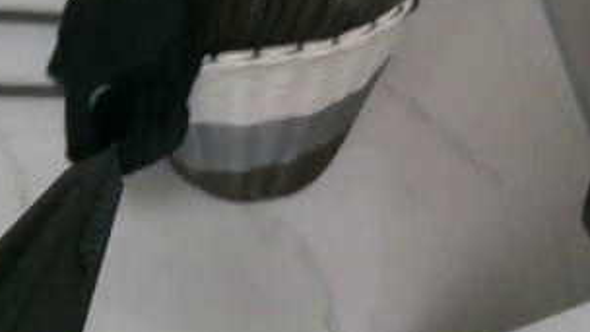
(1) What's the distance to the spot at (536, 6) from the camera position? Round it.
Solution: 1.4 m
(2) Work out whether the spot at (319, 134) or the spot at (406, 138) is the more distant one.
Solution: The spot at (406, 138)
(3) camera to the spot at (491, 8) distance pls
Round it.
Solution: 1.3 m
